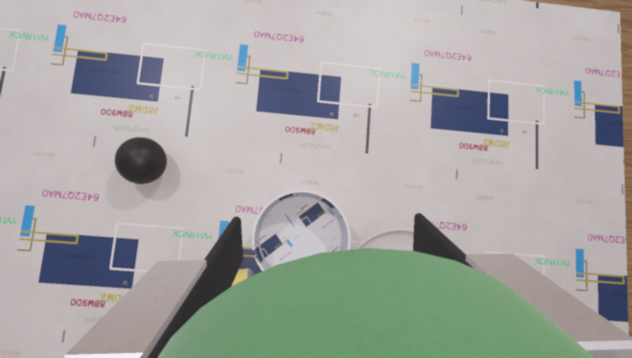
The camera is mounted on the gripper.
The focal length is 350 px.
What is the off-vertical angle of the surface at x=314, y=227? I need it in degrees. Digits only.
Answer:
90
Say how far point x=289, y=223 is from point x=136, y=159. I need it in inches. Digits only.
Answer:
9.0
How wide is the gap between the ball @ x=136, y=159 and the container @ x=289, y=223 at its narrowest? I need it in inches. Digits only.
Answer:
6.0
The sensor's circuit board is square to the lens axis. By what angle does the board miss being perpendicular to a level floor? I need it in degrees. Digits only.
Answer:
82
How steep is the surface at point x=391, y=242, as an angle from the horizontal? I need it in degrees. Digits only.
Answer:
13
